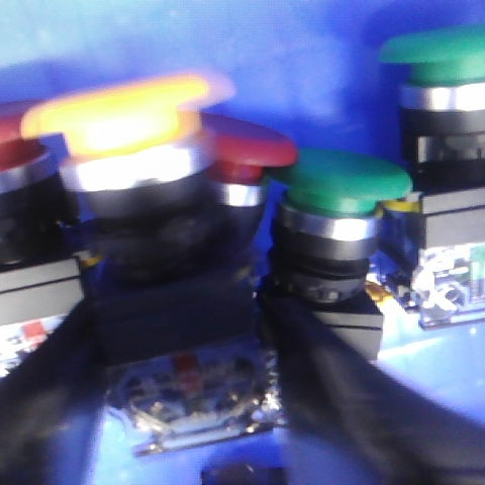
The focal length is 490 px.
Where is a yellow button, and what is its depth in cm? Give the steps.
Pixel: (126, 118)
Opposite edges: (122, 85), (135, 150)
Size in the image = sqrt((135 - 122)**2 + (150 - 85)**2) = 66 px
Real size ~ 1.3 cm
Distance = focal length * real size / size in the image = 490 * 1.3 / 66 = 9.7 cm
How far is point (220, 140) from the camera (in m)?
0.12
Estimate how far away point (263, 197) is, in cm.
12.6
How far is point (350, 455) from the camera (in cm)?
7.2
